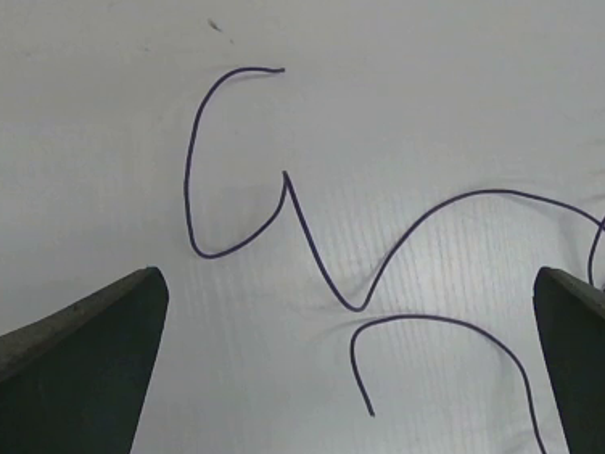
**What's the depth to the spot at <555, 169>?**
Looks like 11.8 inches.

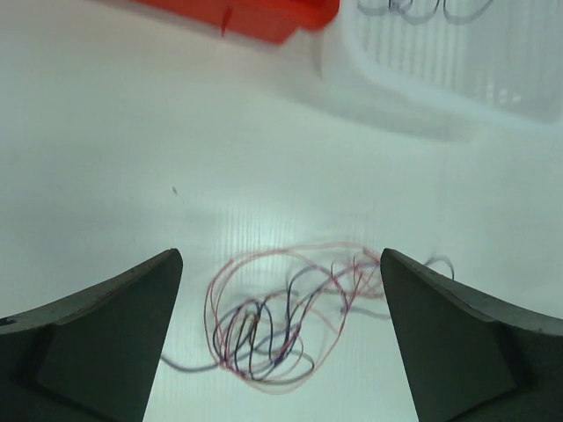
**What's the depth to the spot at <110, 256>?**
Looks like 11.0 inches.

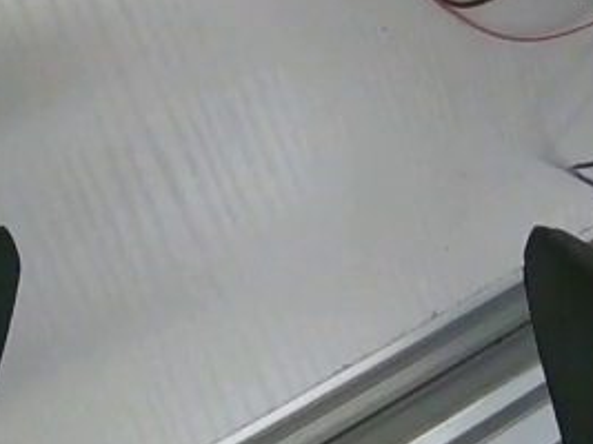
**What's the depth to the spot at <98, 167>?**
Looks like 9.8 inches.

